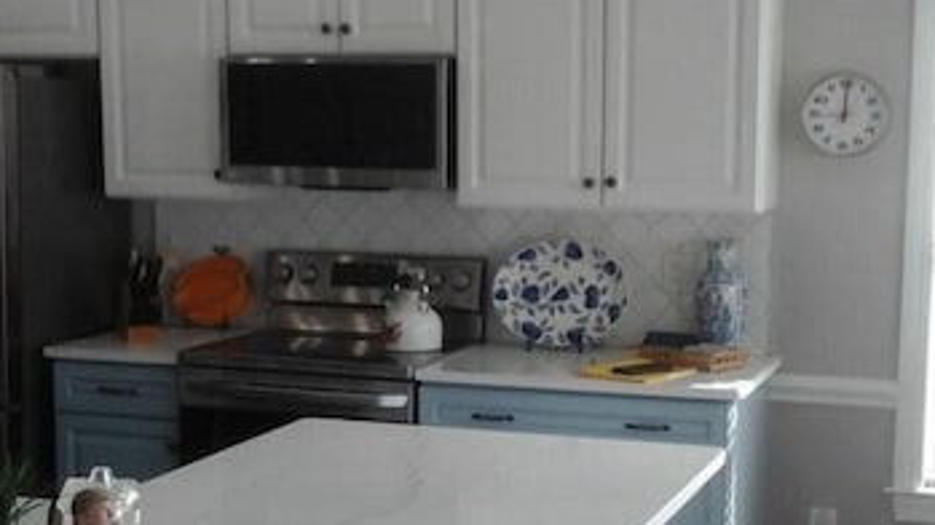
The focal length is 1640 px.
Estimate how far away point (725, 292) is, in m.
4.629
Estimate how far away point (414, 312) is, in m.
4.742
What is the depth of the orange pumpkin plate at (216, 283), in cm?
519.5
